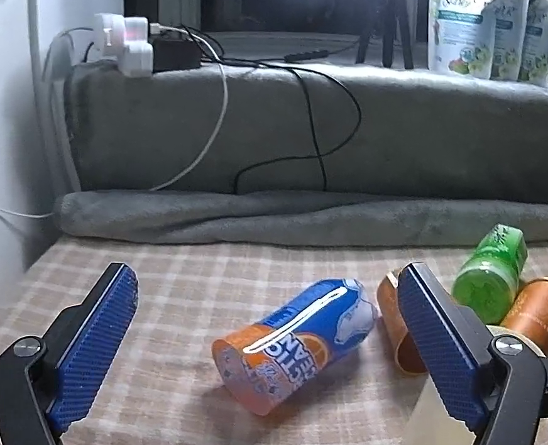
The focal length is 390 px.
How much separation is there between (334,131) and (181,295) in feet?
0.822

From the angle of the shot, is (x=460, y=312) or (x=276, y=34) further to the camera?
(x=276, y=34)

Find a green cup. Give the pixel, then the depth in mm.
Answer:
[489,274], 310 mm

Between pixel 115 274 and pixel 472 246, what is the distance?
0.462m

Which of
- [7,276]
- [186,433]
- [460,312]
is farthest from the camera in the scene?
[7,276]

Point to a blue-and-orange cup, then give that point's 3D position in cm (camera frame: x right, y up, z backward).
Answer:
(298, 346), at (1.7, -8.7, -25.9)

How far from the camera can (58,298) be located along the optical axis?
35.8 centimetres

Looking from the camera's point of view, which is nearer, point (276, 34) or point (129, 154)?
point (129, 154)

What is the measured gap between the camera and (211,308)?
36.7 centimetres

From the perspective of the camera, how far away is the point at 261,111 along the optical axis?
0.434 m

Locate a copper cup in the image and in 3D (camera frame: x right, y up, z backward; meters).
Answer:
[543, 315], at (0.219, -0.085, -0.257)

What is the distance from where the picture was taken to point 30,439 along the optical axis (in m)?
0.051

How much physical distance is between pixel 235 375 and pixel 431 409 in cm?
13.5

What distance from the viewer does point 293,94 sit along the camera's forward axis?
42.3cm

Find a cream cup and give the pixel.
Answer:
(439, 440)

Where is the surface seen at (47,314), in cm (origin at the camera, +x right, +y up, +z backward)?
(-22.4, -10.0, -33.4)

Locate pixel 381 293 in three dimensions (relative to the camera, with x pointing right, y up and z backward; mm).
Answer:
(97, -67, -340)

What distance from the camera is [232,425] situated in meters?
0.253

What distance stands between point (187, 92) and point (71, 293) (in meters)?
0.264

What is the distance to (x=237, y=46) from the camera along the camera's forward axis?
109.9 cm

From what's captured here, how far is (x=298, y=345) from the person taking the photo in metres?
0.260
